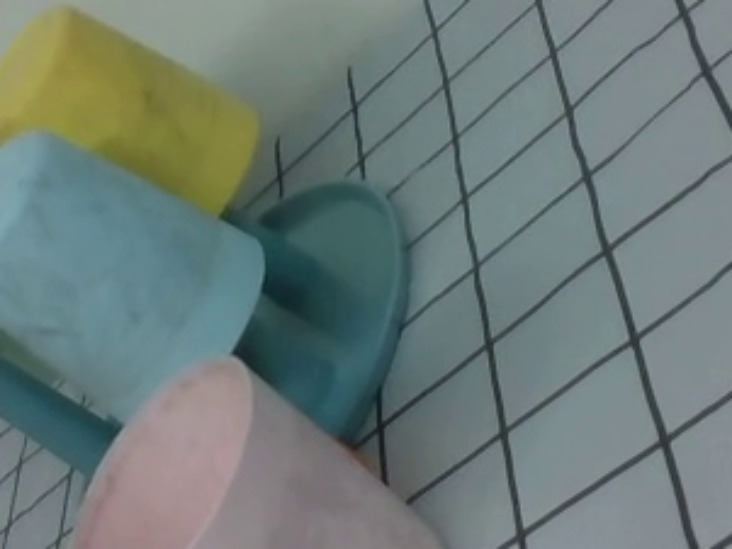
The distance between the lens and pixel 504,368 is 16.9in.
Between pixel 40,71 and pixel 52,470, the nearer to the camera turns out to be pixel 40,71.
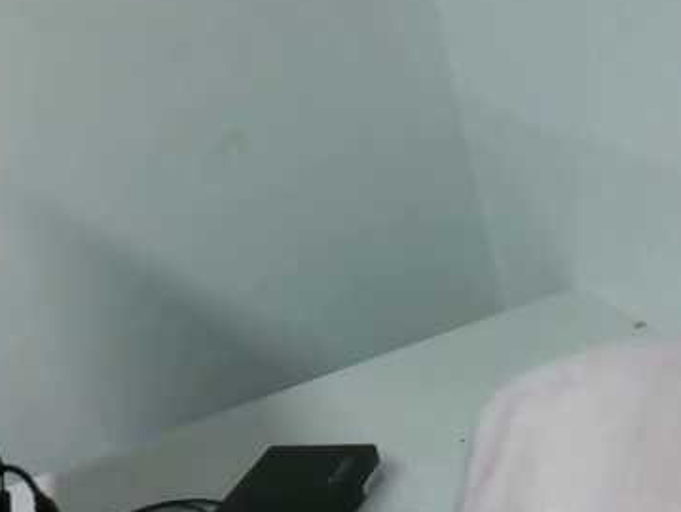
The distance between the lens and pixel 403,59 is 46.4in.
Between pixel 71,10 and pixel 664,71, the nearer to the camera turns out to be pixel 664,71.
